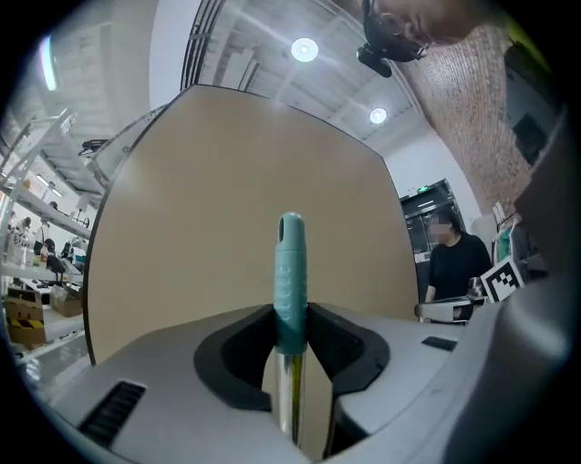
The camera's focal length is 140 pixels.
Report the point-to-point distance between the surface at x=393, y=160 and the surface at x=390, y=147. [metres] Just the number. 0.49
At what distance from the camera does the surface at x=353, y=126 appear in metres? Just the number. 3.56
Depth estimate for the surface at x=410, y=161, please. [metres] Just the number. 2.80
Tell me if the surface at x=390, y=147 is nearer to the camera than 1.9 m. (yes/no) No
Find the depth of the surface at x=410, y=189. [metres] Just the number. 2.84
how far is the surface at x=396, y=118 from the surface at x=410, y=189 in real life
[metres] Just the number. 2.38
